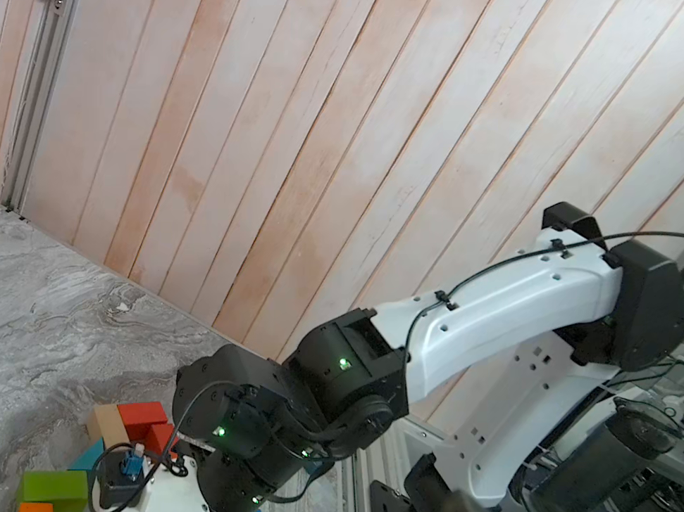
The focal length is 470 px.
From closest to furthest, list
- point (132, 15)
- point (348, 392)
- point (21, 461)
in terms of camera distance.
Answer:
1. point (348, 392)
2. point (21, 461)
3. point (132, 15)

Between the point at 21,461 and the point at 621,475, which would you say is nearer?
the point at 21,461

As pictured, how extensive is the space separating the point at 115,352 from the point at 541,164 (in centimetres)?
67.8

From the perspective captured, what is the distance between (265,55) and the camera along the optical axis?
73.0 centimetres

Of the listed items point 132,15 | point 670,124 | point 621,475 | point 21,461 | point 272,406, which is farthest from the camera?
point 621,475

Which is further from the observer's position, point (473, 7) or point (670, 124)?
point (670, 124)

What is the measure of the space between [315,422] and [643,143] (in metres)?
0.677

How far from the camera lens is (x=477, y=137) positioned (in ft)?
2.608

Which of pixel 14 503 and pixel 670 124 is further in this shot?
pixel 670 124

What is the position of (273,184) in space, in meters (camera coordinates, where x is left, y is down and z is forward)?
(0.120, -0.113, 0.799)

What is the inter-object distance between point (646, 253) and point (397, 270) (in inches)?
16.77

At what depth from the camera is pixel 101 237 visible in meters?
0.808

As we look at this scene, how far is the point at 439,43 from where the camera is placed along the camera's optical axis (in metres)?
0.746

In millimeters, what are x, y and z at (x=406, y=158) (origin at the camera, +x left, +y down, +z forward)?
(-90, -143, 799)

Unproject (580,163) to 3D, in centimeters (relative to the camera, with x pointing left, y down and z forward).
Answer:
(-32.8, -12.8, 81.8)

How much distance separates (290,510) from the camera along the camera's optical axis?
588 mm

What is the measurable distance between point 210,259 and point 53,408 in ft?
1.310

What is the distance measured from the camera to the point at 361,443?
0.379m

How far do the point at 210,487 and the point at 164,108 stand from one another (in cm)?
58.1

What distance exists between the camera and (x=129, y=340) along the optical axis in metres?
0.643

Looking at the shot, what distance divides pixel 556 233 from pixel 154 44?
1.993 feet

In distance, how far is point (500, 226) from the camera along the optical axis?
84.4 cm

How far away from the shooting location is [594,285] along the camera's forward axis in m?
0.452
